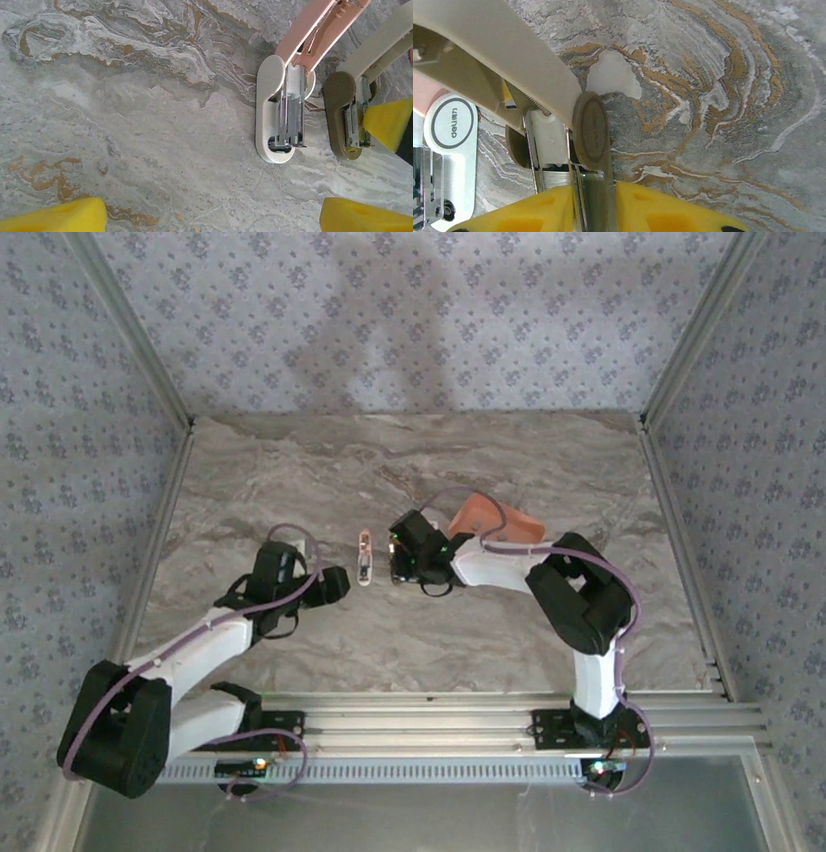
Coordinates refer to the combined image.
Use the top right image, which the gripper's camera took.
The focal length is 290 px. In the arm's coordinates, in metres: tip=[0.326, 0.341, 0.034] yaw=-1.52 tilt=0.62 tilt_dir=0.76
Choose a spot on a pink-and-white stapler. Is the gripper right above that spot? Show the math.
Pink-and-white stapler: at (435, 165)
Going straight down, the gripper lands at: (596, 195)
Gap right in the image ≈ -0.072 m
Gap up in the image ≈ 0.005 m
Image right, in the arm's axes = (cos(yaw), sin(yaw)) = (cos(-1.52), sin(-1.52)) = (0.051, -0.999)
Image up, in the arm's axes = (-sin(yaw), cos(yaw)) = (0.999, 0.051)
Move = gap right × image right + gap up × image up = -0.072 × (0.051, -0.999) + 0.005 × (0.999, 0.051) = (0.001, 0.072) m
New position = tip + move = (0.326, 0.341) + (0.001, 0.072) = (0.327, 0.413) m
Distance to move = √(0.001² + 0.072²) = 0.072 m
Lined up (within 0.02 m)? 0.072 ≥ 0.02, so no
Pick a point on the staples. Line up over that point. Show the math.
Staples: at (552, 178)
Going straight down, the gripper lands at: (596, 195)
Gap right in the image ≈ -0.014 m
Gap up in the image ≈ 0.006 m
Image right, in the arm's axes = (cos(yaw), sin(yaw)) = (cos(-1.52), sin(-1.52)) = (0.051, -0.999)
Image up, in the arm's axes = (-sin(yaw), cos(yaw)) = (0.999, 0.051)
Move = gap right × image right + gap up × image up = -0.014 × (0.051, -0.999) + 0.006 × (0.999, 0.051) = (0.005, 0.014) m
New position = tip + move = (0.326, 0.341) + (0.005, 0.014) = (0.331, 0.355) m
Distance to move = √(0.005² + 0.014²) = 0.015 m
Lined up before the move (within 0.02 m)? 0.015 < 0.02, so yes
